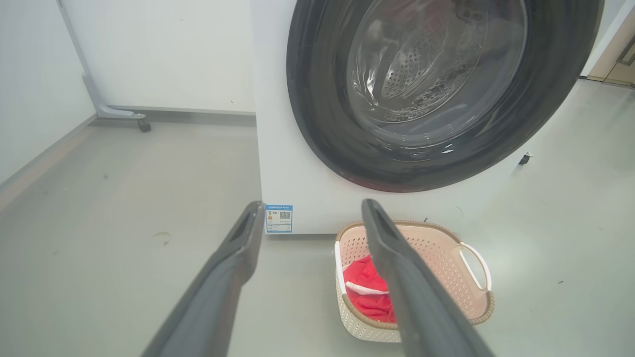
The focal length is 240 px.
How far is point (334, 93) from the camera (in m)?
0.41
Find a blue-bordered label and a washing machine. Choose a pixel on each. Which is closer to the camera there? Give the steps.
Blue-bordered label: at (279, 212), depth ≈ 62.6 cm
Washing machine: at (411, 88), depth ≈ 46.0 cm
Comparison: 46.0 < 62.6
Answer: washing machine
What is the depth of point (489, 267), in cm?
69.4
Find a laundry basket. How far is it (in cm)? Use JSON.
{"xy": [439, 247], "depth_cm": 60.7}
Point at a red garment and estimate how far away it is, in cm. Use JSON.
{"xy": [373, 305], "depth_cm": 53.2}
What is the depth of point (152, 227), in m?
0.71
